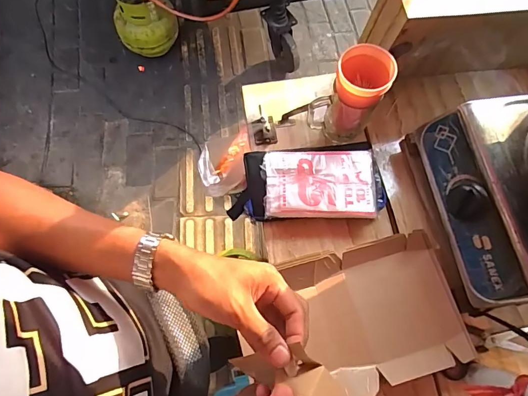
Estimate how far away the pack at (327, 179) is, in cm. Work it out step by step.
Edge pixels: (265, 185), (375, 184)
Physical size ≈ 16.6 cm
Size in the image = √((375 − 265)² + (185 − 184)²) = 110 px
Focal length ≈ 380 px
Distance from the camera = focal length × physical size ÷ size in the image = 380 × 16.6 ÷ 110 = 57.3 cm
